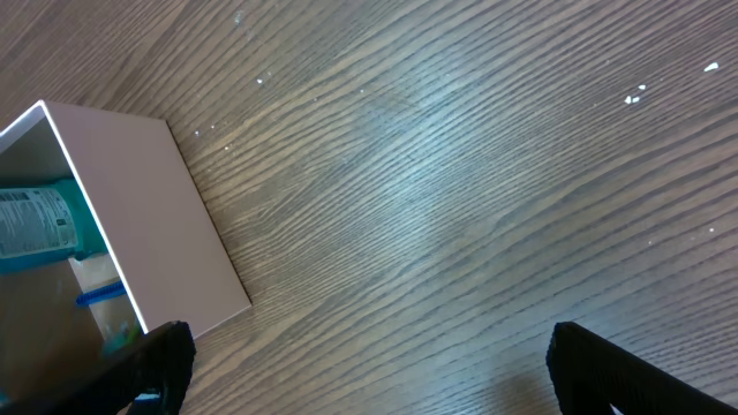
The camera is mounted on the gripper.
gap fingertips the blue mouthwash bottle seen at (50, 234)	33.2 cm
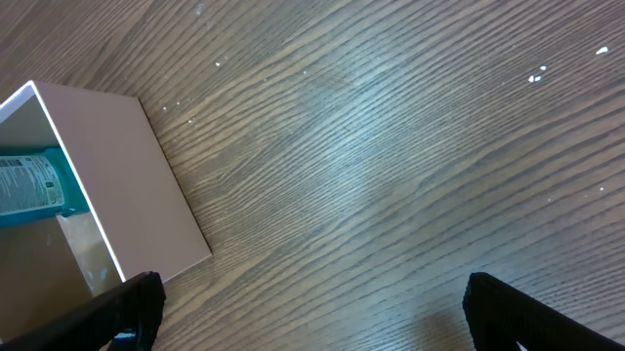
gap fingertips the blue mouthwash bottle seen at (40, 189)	33.6 cm
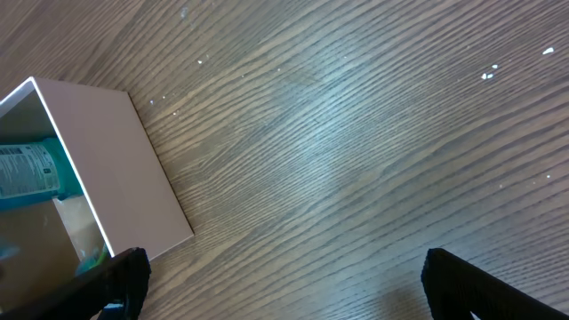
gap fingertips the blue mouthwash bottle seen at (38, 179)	33.3 cm
